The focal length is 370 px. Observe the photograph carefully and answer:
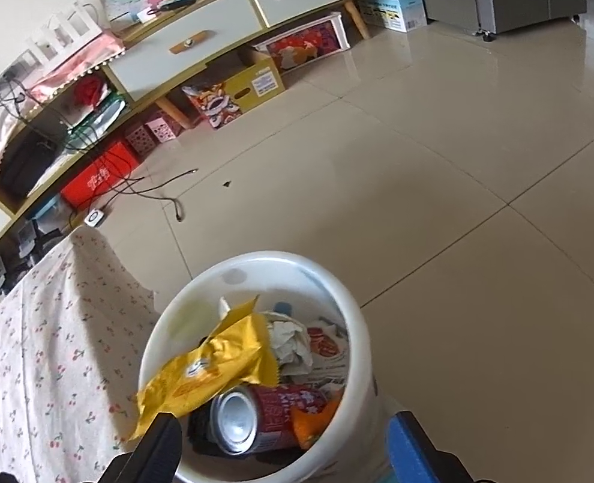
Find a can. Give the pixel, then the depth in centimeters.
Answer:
[248,420], 22.6 centimeters

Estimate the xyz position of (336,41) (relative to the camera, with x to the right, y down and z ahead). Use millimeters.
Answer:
(148, -762, 1247)

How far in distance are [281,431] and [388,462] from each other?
6.83 inches

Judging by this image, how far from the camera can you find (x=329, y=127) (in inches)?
37.38

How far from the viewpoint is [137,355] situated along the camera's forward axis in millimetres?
366

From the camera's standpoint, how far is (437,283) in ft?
1.891

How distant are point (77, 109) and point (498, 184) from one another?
1.209 metres

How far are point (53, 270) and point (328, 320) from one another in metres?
0.354

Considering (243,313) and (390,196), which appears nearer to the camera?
(243,313)

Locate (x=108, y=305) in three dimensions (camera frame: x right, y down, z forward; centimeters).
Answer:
(-22.7, 6.8, 39.9)

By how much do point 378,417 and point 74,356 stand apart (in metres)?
0.317

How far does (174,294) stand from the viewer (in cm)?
75.1

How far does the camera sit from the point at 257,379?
223mm

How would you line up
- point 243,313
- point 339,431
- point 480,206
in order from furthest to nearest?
1. point 480,206
2. point 243,313
3. point 339,431

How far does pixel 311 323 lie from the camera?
361 millimetres

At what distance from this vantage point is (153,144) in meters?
1.234

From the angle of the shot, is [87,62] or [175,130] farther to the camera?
[175,130]

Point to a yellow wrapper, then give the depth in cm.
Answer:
(212, 366), 25.4 cm

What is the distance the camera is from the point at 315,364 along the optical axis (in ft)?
1.048
